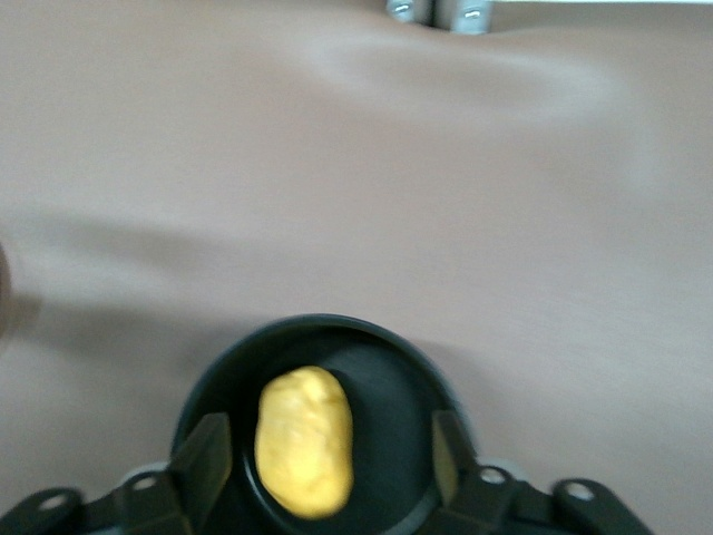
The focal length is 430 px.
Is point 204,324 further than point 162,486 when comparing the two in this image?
Yes

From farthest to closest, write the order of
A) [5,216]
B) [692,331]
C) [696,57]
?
[5,216] → [696,57] → [692,331]

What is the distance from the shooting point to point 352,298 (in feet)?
1.08

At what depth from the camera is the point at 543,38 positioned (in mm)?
344

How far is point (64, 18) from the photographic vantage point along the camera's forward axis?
41.1cm

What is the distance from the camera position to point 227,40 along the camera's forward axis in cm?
38.3

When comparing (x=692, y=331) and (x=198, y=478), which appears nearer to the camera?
(x=198, y=478)

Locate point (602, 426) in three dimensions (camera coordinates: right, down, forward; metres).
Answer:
(0.166, 0.107, 0.292)

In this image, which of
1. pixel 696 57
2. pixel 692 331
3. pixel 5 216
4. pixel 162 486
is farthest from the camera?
pixel 5 216

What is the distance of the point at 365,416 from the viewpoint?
310 mm

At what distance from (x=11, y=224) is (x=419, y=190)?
1.187ft

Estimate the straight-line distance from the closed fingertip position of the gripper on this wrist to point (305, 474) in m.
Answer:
0.12

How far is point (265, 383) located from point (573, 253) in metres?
0.24

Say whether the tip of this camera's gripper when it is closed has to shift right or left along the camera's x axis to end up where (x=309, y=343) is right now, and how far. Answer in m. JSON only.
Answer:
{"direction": "left", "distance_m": 0.026}

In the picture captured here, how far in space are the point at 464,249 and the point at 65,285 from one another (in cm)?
33.4

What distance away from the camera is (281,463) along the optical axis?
0.26 meters

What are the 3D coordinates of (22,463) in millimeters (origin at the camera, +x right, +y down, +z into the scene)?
(-270, 155, 343)

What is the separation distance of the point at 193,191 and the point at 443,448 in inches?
12.24

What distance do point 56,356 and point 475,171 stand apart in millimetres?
373

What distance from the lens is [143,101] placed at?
0.39 metres

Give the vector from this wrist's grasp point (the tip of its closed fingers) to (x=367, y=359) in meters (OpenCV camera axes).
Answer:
(0.016, 0.006, 0.153)

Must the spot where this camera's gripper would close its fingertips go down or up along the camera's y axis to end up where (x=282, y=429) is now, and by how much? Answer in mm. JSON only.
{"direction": "down", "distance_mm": 39}

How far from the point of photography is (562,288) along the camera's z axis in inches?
12.24

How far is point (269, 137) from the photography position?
0.36 m

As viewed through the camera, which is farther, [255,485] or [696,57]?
[696,57]

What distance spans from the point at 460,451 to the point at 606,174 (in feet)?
0.92

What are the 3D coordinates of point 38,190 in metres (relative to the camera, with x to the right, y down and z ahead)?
(-0.289, -0.071, 0.385)
